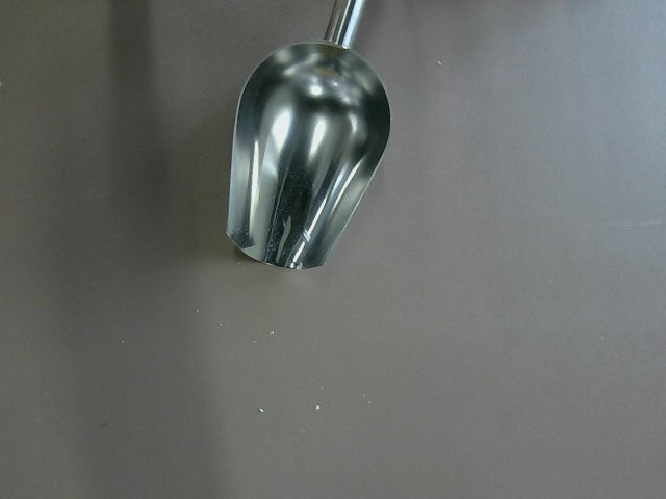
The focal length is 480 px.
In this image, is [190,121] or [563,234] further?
[563,234]

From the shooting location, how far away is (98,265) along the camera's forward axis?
32.6cm

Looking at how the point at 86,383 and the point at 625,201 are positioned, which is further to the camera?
the point at 625,201

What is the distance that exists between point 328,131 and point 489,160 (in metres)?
0.124

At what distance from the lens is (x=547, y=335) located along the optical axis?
358mm

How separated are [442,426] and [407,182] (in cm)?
18.0

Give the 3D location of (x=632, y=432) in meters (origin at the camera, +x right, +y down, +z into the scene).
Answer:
(0.227, 0.141, 0.366)

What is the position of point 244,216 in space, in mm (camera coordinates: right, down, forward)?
(-59, -20, 312)

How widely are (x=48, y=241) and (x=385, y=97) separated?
242 millimetres

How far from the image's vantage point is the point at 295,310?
33.9cm

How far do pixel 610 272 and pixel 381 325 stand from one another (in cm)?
17.9

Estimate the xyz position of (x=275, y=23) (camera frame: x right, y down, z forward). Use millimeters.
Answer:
(-41, -157, 336)

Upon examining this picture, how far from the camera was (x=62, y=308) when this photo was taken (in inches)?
12.76

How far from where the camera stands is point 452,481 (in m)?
0.351

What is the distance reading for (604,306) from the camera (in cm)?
36.2

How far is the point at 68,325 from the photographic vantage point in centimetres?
32.5

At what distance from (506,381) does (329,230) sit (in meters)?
0.173

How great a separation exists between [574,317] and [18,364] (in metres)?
0.395

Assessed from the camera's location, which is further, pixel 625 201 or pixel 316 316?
pixel 625 201

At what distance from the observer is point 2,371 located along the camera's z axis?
321 mm

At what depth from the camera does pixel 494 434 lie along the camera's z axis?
354 mm
